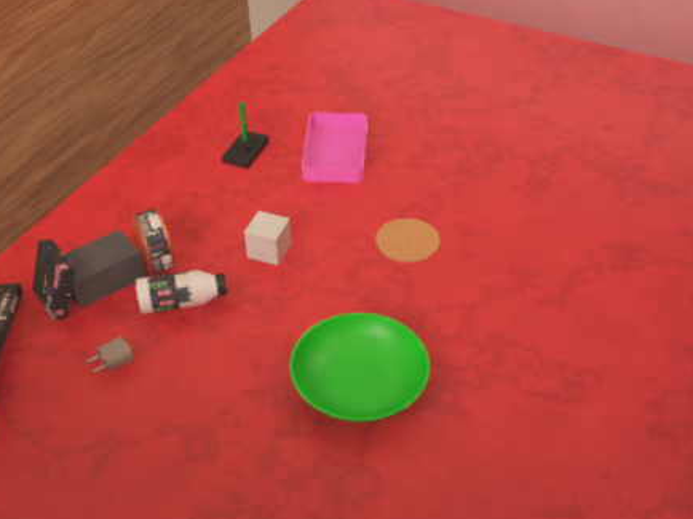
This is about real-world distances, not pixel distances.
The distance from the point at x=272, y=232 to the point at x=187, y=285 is 14.4 cm.
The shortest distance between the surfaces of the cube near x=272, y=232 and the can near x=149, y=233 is 10.1 cm.
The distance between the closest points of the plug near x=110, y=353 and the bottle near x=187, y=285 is 4.8 cm.
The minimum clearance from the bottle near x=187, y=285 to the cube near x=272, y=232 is 6.7 cm.
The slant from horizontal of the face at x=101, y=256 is 0°.
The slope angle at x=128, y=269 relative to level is 89°.
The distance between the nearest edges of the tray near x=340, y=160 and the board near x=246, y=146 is 6.3 cm.
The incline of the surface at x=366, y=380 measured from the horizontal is 0°.
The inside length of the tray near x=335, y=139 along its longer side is 14.8 cm.
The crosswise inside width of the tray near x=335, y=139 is 9.1 cm.
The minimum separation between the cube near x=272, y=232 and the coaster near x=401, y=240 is 12.3 cm.
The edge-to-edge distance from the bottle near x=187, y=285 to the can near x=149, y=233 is 1.9 cm.
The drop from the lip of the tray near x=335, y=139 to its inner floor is 2.2 cm.
